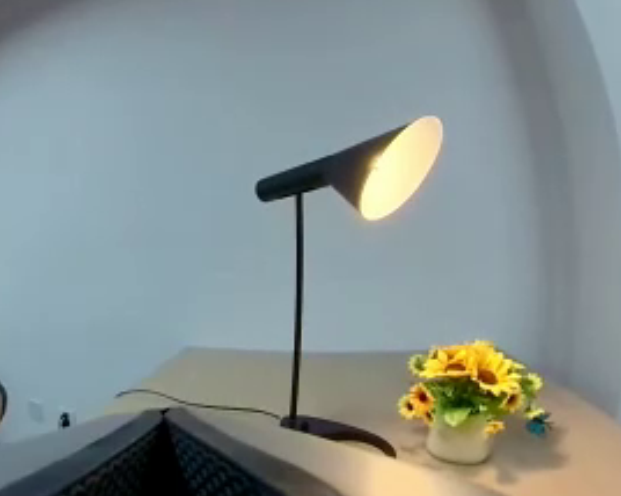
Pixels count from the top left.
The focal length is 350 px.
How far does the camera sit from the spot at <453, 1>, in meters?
It's 1.075 meters away.
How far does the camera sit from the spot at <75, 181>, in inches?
I'd estimate 42.7 inches.
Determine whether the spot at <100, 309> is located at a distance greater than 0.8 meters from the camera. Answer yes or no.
yes
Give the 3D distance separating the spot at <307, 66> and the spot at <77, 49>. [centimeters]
Approximately 91.6 centimeters.
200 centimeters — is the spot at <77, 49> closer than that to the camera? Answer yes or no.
yes
